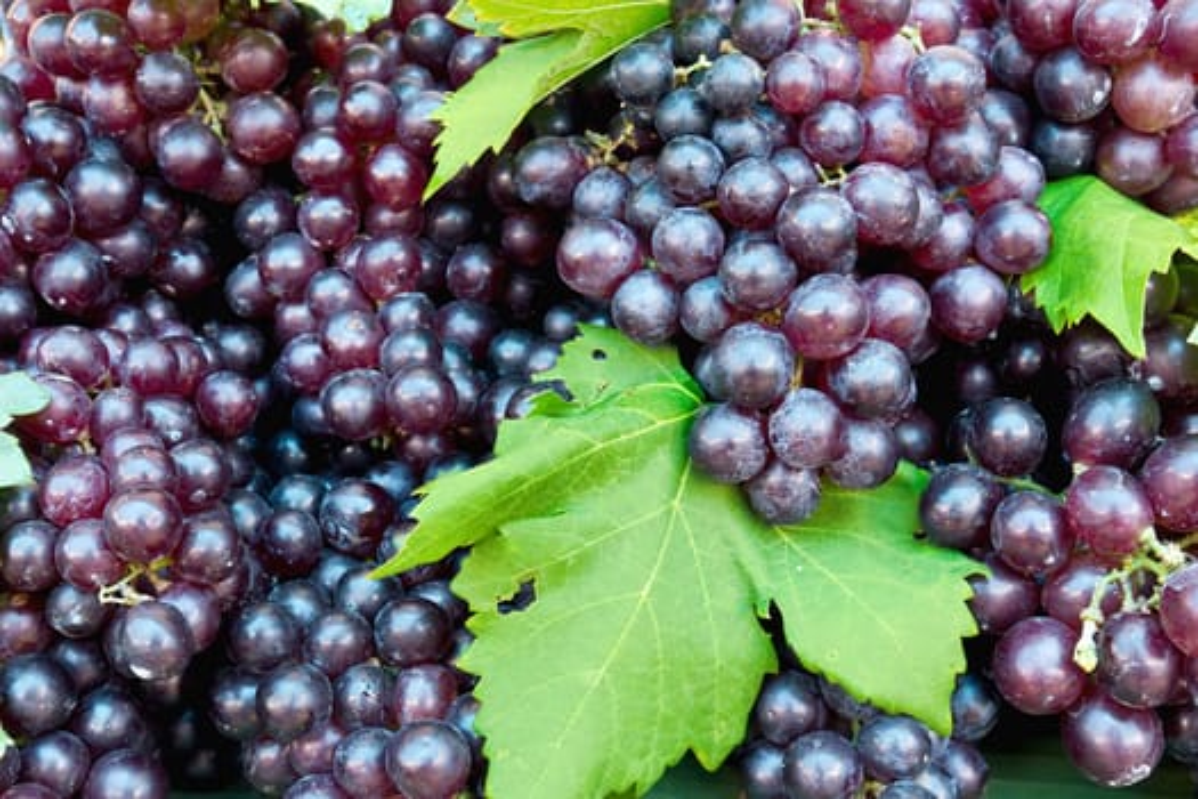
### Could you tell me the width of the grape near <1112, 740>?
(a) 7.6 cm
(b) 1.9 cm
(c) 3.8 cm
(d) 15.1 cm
b

